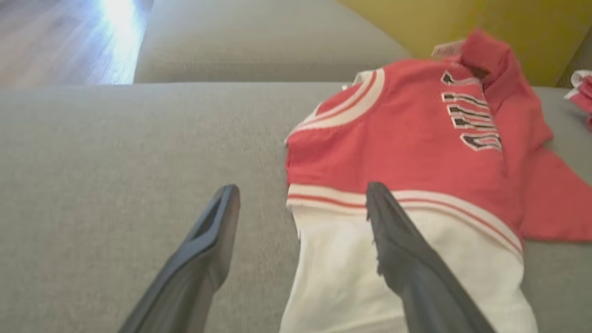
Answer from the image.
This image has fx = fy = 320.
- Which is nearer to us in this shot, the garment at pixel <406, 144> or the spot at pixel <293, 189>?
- the spot at pixel <293, 189>
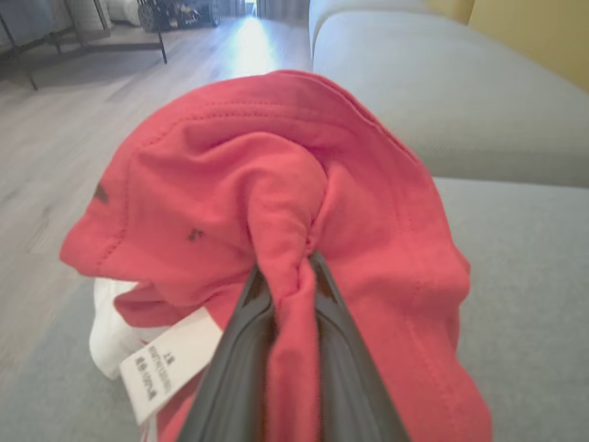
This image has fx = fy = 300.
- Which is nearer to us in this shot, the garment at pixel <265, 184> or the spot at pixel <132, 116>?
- the garment at pixel <265, 184>
